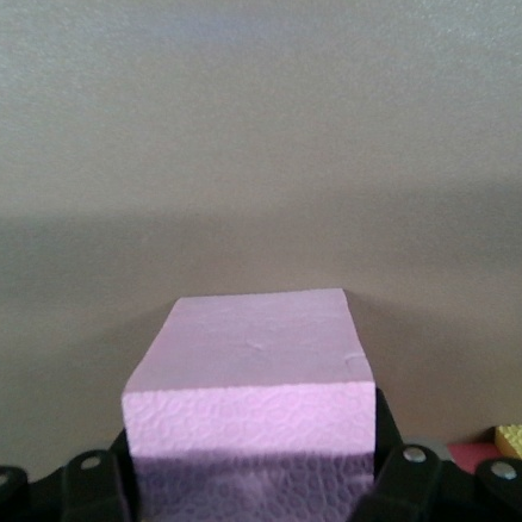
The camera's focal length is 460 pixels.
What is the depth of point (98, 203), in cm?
15.9
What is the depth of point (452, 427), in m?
0.180
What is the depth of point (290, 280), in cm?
16.6
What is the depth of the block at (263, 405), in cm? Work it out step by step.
True span ≈ 6.1 cm
Opposite edges: (123, 405), (374, 405)
Span in the image = 374 - 123 = 251 px
Depth = focal length · true span / span in the image = 460 · 6.1 / 251 = 11.2 cm
